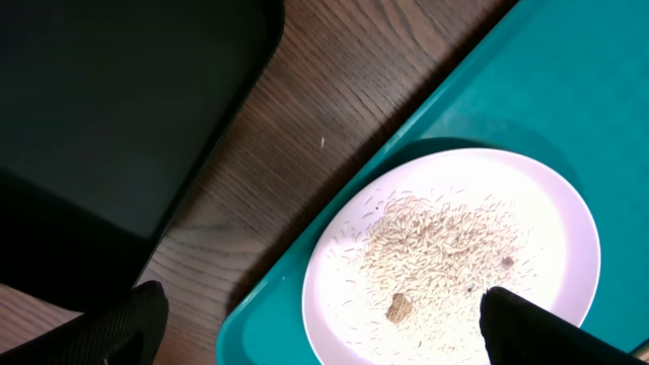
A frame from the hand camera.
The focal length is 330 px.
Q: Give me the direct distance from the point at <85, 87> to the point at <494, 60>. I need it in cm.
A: 22.1 centimeters
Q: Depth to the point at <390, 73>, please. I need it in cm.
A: 18.3 centimeters
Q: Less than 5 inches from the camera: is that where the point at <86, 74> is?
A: No
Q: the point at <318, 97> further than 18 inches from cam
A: No
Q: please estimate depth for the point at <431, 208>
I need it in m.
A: 0.194 meters
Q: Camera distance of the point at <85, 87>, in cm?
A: 17.1 centimeters
